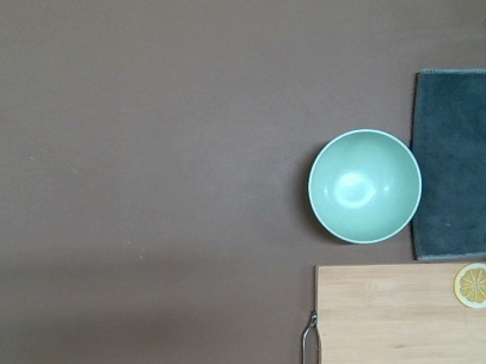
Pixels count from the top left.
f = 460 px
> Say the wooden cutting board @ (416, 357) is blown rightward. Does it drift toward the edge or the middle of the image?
the edge
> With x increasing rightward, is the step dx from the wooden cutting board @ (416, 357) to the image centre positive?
no
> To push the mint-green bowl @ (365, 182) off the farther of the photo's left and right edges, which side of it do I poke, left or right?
right
